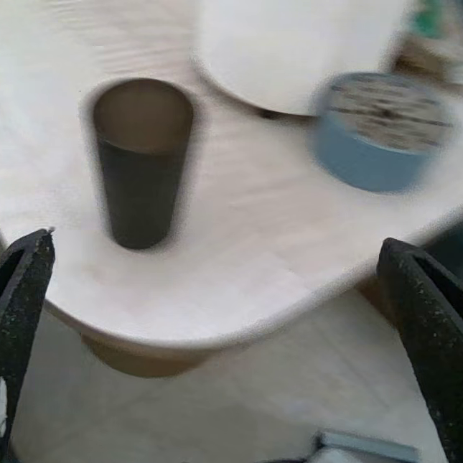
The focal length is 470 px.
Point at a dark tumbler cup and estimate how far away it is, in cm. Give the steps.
Pixel: (142, 108)
Opposite edges: (143, 79), (143, 248)
Span in the image = 248 - 79 = 169 px
Actual span ≈ 13.0 cm
Depth = focal length * actual span / span in the image = 470 * 13.0 / 169 = 36.2 cm
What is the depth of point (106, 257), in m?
0.39
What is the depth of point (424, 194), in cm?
45.8
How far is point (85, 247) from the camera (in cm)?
39.6
